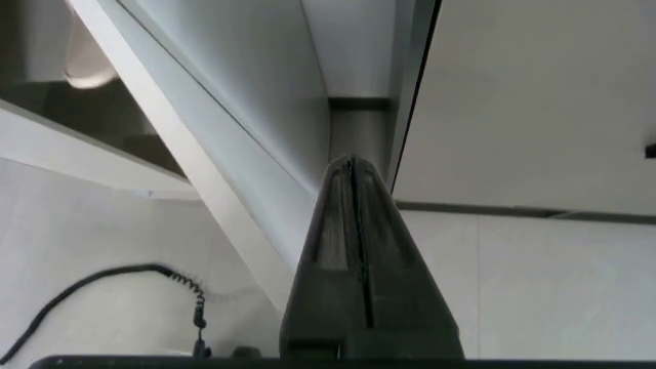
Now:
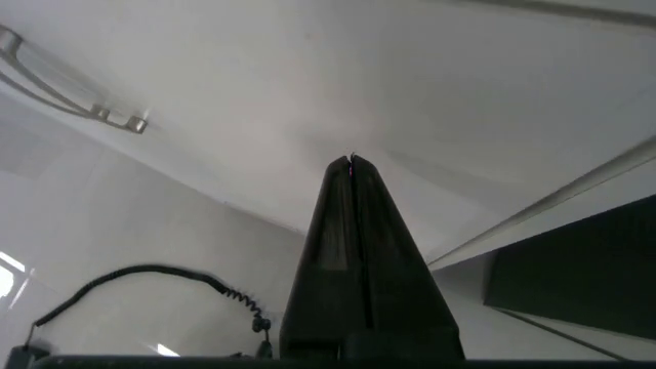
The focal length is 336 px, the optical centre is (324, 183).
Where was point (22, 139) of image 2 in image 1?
out of view
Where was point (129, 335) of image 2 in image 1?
[93, 341]
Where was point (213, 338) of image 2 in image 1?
[170, 317]
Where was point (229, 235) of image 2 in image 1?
[157, 224]
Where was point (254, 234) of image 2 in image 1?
[179, 216]
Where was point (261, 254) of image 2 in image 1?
[190, 232]
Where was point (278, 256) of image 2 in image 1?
[205, 229]
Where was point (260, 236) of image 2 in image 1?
[185, 216]
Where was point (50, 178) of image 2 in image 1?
out of view
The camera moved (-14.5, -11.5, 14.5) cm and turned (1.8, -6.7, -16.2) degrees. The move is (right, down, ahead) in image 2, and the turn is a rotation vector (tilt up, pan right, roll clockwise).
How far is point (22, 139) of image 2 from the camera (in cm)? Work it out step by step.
Same point in image 1: out of view, so can't triangulate
Depth ~ 116.7 cm
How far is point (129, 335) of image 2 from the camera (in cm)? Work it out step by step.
Same point in image 1: (93, 341)
Lens distortion: small
Corrected for the turn = (93, 341) rotated by (-1.8, 6.7, 16.2) degrees = (111, 280)
Shift in y = 280 - 335 = -55 px
Pixels from centre = 280 - 183 = 97 px
Depth = (focal length * move down - pixels from centre * move ahead) / shift = (336 * (-11.5) - 97 * 14.5) / (-55) = (-3864 - 1406.5) / (-55) = -5270.5 / (-55) = 95.8 cm
